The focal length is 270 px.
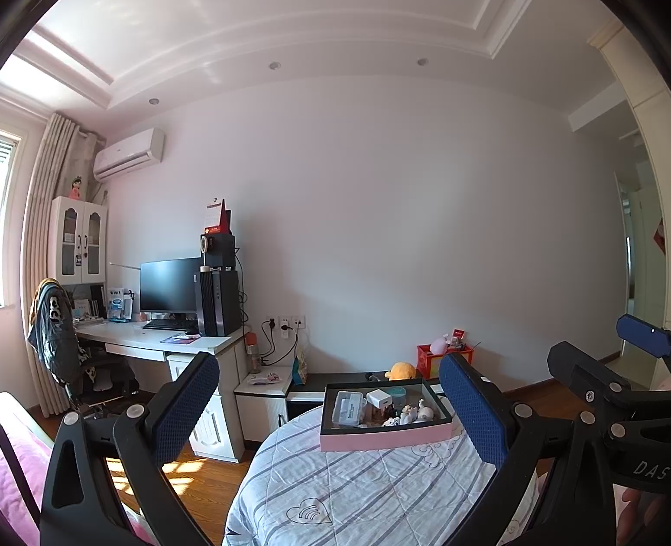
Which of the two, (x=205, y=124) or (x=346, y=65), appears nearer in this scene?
(x=346, y=65)

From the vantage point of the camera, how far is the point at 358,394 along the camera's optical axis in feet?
1.86

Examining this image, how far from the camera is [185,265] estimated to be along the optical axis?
5.022 ft

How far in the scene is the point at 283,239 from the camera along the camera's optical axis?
5.522ft

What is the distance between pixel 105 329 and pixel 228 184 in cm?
139.3

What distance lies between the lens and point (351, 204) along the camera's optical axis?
5.523 ft

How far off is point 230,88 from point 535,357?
328.7cm

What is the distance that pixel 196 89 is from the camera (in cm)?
154.3

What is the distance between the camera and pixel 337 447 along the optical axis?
0.46 metres

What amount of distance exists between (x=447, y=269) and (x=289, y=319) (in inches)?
42.75

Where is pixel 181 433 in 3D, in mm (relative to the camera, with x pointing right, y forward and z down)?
(-54, 70, 57)

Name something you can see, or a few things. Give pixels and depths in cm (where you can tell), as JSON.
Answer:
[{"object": "clear plastic case", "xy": [349, 407]}, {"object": "striped quilt", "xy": [354, 494], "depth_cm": 32.6}, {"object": "white charger cube", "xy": [379, 399], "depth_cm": 55.1}]

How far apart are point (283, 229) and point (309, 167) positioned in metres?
0.45

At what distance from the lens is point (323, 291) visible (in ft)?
5.49

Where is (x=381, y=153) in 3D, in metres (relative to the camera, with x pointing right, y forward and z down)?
(0.319, 1.687, -0.820)

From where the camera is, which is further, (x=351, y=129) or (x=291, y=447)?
(x=351, y=129)

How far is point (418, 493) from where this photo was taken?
0.31 metres
